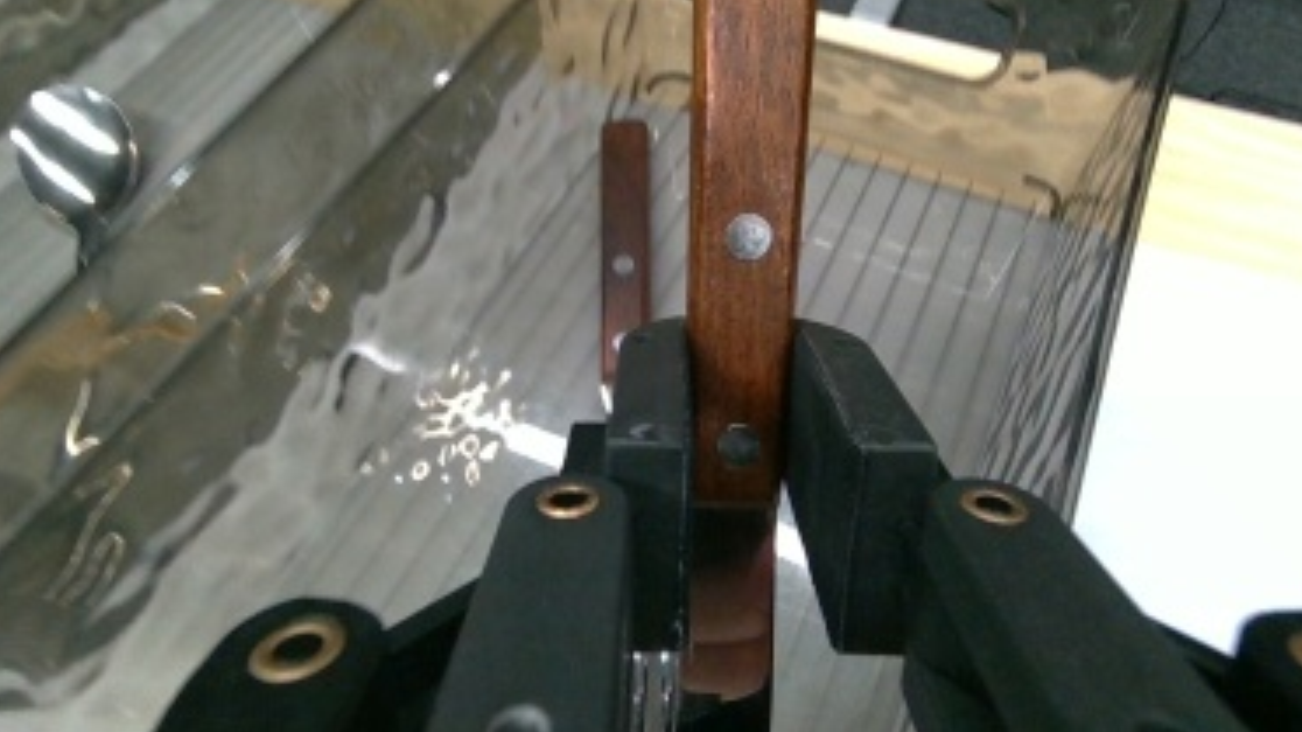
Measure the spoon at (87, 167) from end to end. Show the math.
Real span ≈ 4.6 cm
Opposite edges: (34, 92), (116, 209)
Apparent span = √((116 − 34)² + (209 − 92)²) = 143 px
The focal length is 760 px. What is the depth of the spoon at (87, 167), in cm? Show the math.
Distance from the camera = focal length × real span / apparent span = 760 × 4.6 / 143 = 24.4 cm
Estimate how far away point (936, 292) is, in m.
0.229
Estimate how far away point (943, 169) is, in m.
0.252
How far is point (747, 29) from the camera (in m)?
0.082
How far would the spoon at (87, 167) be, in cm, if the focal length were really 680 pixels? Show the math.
Distance from the camera = focal length × real span / apparent span = 680 × 4.6 / 143 = 21.9 cm
